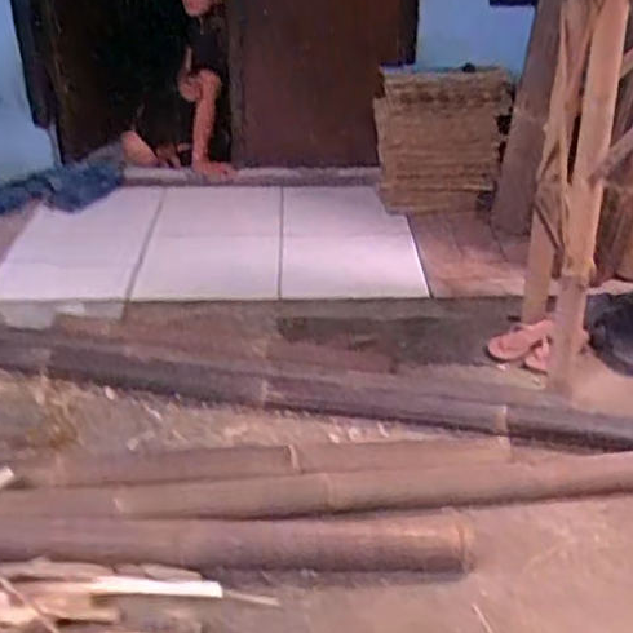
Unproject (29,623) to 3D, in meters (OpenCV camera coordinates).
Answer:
(-0.441, 0.471, 1.288)

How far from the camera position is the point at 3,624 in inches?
50.66

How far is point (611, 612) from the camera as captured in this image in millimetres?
1376

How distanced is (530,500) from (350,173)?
1550mm

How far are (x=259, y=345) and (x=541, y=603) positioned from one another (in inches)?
33.77

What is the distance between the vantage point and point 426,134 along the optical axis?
7.957ft

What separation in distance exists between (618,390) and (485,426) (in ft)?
1.194

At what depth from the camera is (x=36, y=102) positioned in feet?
8.478

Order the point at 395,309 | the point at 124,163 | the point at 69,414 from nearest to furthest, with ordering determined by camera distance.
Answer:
the point at 69,414
the point at 395,309
the point at 124,163

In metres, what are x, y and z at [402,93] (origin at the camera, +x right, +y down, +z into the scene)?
(0.238, -0.619, 2.344)

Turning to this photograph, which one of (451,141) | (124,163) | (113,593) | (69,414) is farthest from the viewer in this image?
(124,163)

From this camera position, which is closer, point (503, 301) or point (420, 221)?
point (503, 301)

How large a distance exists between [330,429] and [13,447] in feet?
2.173

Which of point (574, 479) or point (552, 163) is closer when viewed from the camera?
point (574, 479)

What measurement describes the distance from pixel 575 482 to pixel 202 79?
5.474 ft

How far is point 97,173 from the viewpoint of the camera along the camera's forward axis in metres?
2.694

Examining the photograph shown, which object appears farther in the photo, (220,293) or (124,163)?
(124,163)

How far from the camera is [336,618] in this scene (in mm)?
1372

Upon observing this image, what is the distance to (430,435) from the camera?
171.7 centimetres

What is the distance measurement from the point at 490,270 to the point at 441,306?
252 mm

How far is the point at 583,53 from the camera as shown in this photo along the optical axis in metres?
1.691

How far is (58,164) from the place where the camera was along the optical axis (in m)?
2.623

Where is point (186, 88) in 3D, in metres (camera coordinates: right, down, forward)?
(-0.400, -0.702, 2.590)
